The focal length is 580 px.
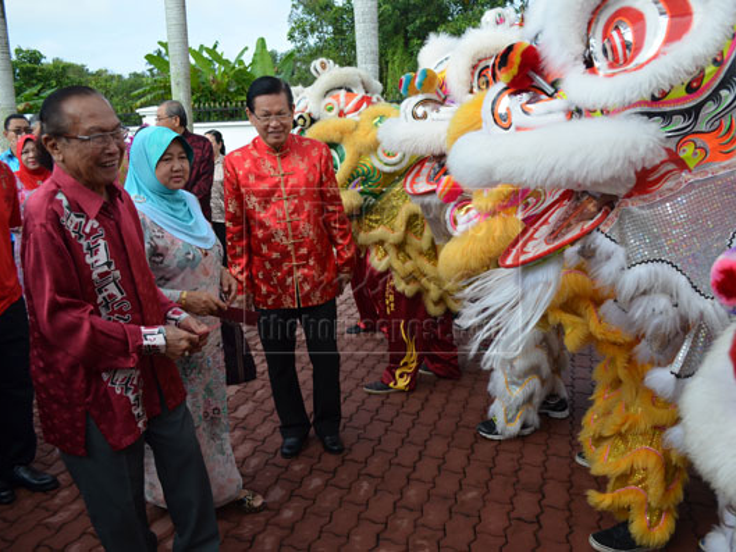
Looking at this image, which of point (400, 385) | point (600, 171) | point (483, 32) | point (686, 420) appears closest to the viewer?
point (686, 420)

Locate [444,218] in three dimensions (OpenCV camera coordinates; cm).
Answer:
(47, -35, 348)

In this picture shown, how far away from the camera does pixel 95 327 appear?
1.68 metres

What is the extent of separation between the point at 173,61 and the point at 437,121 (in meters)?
6.74

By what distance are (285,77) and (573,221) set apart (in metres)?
14.2

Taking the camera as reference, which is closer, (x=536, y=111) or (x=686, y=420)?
(x=686, y=420)

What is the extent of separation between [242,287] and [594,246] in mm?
1779

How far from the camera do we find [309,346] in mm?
3117

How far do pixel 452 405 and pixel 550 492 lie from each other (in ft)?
3.58

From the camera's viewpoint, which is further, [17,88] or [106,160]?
[17,88]

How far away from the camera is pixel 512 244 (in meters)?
2.21

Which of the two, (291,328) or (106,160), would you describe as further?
(291,328)

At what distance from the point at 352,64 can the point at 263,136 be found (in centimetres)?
1533

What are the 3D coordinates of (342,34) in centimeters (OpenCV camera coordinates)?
(-81, -788, 1875)

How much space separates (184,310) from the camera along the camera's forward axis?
7.44ft

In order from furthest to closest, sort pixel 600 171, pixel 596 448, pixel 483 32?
pixel 483 32, pixel 596 448, pixel 600 171

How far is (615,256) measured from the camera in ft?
6.41

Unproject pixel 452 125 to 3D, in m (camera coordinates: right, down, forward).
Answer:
(0.38, -0.67, 2.57)

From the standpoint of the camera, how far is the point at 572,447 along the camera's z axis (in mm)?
3237

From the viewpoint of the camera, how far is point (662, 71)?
1667 mm

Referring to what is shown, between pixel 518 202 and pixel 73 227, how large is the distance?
1.80 m

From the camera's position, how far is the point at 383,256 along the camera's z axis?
3.90m

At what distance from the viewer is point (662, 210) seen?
1.85m
